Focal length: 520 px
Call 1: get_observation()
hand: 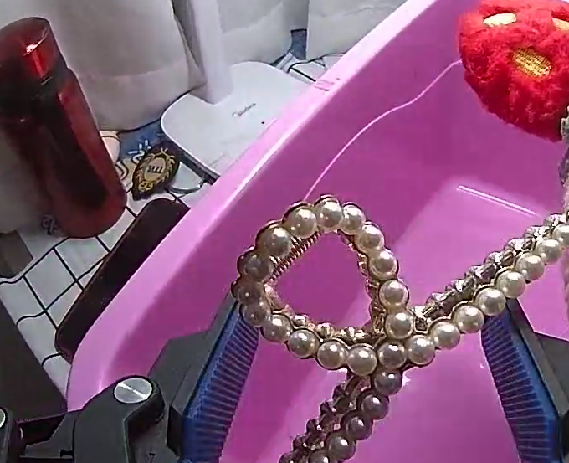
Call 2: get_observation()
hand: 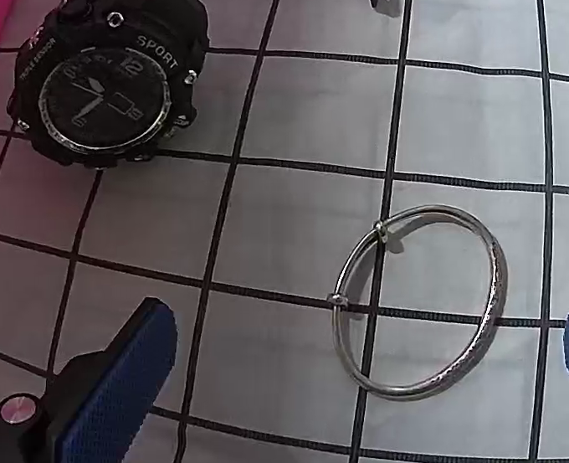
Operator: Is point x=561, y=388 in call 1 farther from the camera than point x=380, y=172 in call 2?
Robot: No
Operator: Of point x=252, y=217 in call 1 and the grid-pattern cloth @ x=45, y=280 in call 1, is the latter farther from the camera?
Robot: Yes
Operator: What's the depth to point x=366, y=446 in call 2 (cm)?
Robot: 12.5 cm
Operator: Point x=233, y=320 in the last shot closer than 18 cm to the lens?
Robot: Yes
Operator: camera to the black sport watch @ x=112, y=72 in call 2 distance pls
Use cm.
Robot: 12.9 cm
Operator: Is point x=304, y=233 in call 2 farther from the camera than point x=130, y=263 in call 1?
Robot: No
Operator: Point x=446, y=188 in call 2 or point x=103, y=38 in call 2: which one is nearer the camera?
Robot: Point x=103, y=38 in call 2
